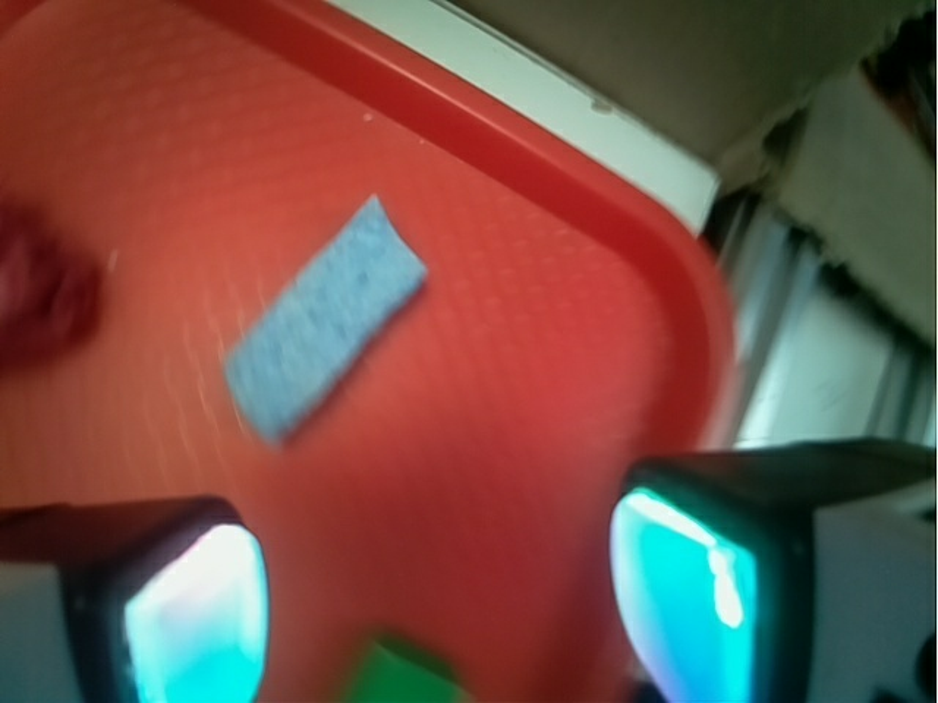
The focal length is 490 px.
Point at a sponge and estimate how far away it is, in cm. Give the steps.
Location: (308, 340)
Opposite edges: (243, 415), (397, 236)
Size in pixels = √((397 - 243)² + (415 - 236)²) = 236 px
True size ≈ 6.6 cm
Depth = focal length · true size / size in pixels = 490 · 6.6 / 236 = 13.7 cm
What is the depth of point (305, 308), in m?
0.133
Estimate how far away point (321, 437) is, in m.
0.148
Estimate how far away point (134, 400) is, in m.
0.139
